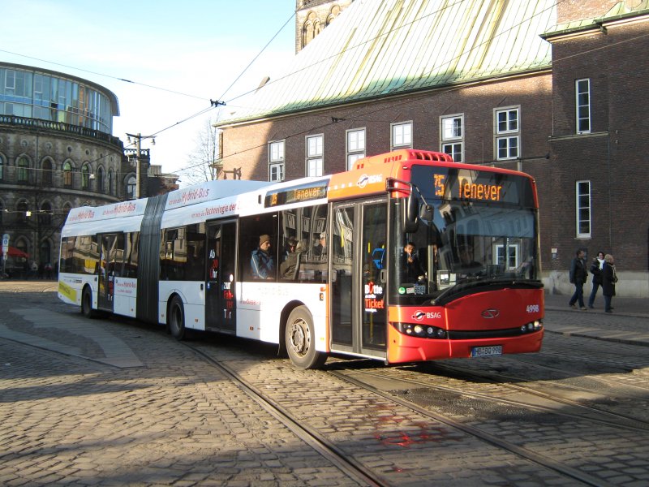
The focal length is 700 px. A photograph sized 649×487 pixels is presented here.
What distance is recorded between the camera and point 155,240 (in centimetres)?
1639

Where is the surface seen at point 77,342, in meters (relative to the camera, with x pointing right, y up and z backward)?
(-4.91, -1.97, -13.98)

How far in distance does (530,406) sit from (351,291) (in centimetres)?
278

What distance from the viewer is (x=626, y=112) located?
27391 mm

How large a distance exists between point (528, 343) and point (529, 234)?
1.43 meters

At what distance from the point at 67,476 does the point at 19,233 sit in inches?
2586

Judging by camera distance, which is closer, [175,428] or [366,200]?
[175,428]

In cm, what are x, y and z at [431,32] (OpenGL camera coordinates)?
(594, 1164, -3894)

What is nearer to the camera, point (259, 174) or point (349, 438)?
point (349, 438)

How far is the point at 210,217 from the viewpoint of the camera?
44.9ft

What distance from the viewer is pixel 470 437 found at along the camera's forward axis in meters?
6.26

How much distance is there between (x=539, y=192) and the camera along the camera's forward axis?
1265 inches

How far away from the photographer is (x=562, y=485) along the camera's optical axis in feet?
16.0

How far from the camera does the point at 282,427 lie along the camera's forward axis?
6.77 m

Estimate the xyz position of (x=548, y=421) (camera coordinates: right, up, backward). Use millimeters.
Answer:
(2188, -1737, -6867)

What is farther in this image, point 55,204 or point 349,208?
point 55,204

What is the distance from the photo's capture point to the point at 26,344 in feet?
44.9

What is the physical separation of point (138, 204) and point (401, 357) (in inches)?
452

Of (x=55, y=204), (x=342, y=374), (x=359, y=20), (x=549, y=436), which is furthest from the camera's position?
(x=55, y=204)

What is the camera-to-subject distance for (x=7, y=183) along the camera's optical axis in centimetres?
6569

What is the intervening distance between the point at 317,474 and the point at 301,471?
0.14m

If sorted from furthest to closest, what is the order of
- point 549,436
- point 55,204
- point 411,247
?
1. point 55,204
2. point 411,247
3. point 549,436

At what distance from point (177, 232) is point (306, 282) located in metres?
5.81
